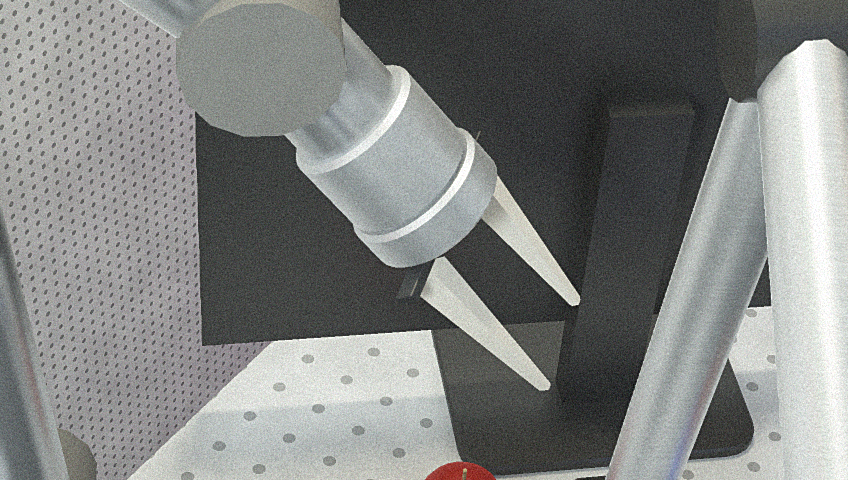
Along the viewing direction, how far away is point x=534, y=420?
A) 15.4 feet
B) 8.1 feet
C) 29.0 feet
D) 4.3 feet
D)
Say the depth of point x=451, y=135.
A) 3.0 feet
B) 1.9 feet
A)
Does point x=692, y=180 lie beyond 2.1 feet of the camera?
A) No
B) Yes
B)
